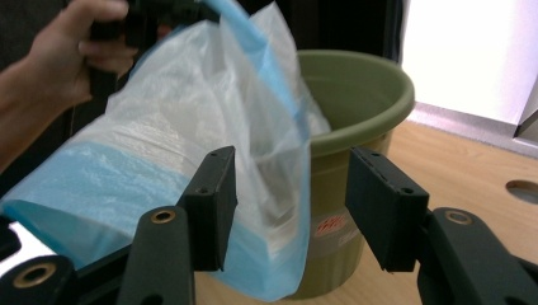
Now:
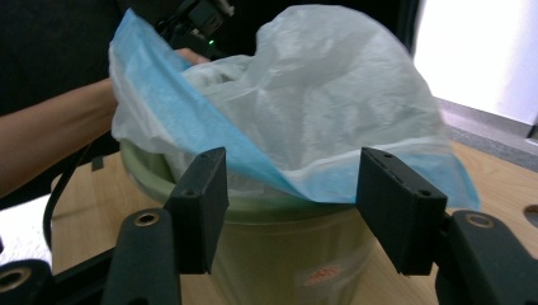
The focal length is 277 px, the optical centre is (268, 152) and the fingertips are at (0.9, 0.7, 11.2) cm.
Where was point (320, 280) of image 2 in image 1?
[328, 231]
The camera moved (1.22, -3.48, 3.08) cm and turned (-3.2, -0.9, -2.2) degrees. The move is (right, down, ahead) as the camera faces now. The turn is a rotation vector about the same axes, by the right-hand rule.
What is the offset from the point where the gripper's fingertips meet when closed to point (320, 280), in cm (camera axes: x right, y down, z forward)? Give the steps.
Match in image 1: (328, 231)
Lens distortion: small
With the camera's turn undone = (328, 231) rotated by (3.2, 0.9, 2.2) degrees = (329, 217)
Parallax in y = 217 - 280 = -63 px
Pixels from centre = 217 - 152 = 65 px
Depth = (focal length * move down - pixels from centre * move ahead) / parallax = (277 * (-3.48) - 65 * 3.08) / (-63) = (-963.96 - 200.2) / (-63) = -1164.16 / (-63) = 18.5 cm
Right of the camera = (x - centre x) * depth / focal length = (320 - 268) * 18.5 / 277 = 3.5 cm
Down from the camera = (y - centre y) * depth / focal length = (280 - 152) * 18.5 / 277 = 8.5 cm
Offset = (right, down, depth) - fingertips = (3.5, 8.5, 18.5) - (0.9, 0.7, 11.2) = (2.6, 7.8, 7.3) cm
Is that point where the fingertips would close? no
